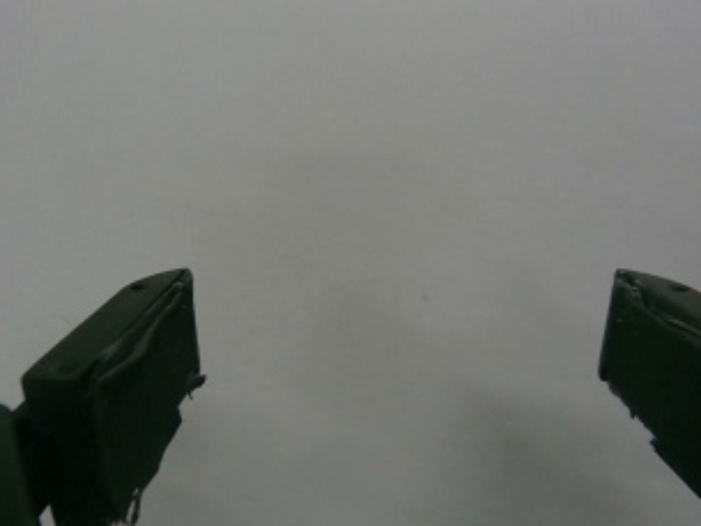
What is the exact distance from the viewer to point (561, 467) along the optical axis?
121mm

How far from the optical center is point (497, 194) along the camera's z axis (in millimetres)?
161

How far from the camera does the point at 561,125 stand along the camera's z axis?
0.576 feet

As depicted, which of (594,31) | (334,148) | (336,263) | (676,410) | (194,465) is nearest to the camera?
(676,410)

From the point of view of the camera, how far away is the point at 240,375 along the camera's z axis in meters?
0.133

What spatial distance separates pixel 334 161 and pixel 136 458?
0.117 metres

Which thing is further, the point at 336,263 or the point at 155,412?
the point at 336,263

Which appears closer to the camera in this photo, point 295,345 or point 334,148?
point 295,345

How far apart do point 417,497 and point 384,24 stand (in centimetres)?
17.7

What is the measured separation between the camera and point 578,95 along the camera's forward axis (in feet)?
0.600

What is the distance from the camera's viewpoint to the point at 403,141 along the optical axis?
17.3 centimetres

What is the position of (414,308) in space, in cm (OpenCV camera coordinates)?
(1.8, 1.3, 14.2)

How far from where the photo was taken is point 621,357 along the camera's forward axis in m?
0.088

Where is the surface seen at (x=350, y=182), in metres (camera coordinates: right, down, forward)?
(0.000, -0.026, 0.164)

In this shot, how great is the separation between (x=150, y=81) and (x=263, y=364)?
0.123 meters

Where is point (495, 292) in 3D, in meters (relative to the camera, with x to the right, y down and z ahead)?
(0.042, 0.009, 0.144)

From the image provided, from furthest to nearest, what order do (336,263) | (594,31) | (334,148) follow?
(594,31), (334,148), (336,263)

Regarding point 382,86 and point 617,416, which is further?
point 382,86

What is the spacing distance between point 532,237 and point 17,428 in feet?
0.447

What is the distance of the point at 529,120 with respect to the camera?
0.581 ft

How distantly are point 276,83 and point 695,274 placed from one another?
15.4 cm

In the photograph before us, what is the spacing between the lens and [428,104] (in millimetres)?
182

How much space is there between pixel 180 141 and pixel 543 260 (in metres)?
0.127
